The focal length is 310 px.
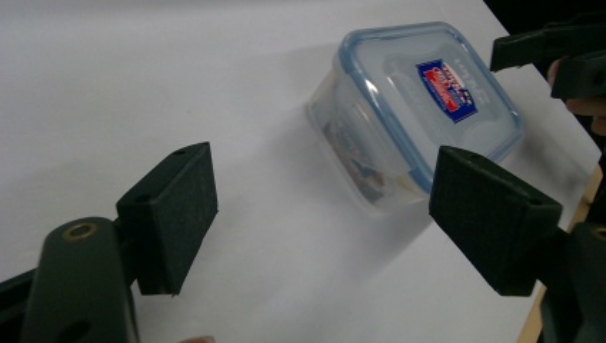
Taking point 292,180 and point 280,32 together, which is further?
point 280,32

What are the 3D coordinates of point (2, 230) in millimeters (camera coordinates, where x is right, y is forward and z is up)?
(-97, 100, -19)

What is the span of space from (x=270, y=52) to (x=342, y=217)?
11.1cm

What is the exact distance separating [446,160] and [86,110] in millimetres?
140

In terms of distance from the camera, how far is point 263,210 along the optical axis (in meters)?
0.146

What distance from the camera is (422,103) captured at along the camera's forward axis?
15.1 cm

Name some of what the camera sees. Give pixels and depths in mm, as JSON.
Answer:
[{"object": "box", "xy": [418, 119], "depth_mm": 145}]

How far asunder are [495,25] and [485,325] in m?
0.406

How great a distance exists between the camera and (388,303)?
0.513 ft

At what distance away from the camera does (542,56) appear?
243 mm

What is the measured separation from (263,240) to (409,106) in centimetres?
9.2

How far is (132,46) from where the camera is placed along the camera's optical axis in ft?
0.490

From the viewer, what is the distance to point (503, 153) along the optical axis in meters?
0.170

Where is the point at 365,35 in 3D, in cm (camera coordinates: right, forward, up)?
(3.0, 15.2, 6.7)

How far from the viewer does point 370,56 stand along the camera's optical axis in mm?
148

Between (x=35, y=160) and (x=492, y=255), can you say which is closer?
(x=492, y=255)

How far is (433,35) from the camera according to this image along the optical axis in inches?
7.35

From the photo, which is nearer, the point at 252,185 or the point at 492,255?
the point at 492,255
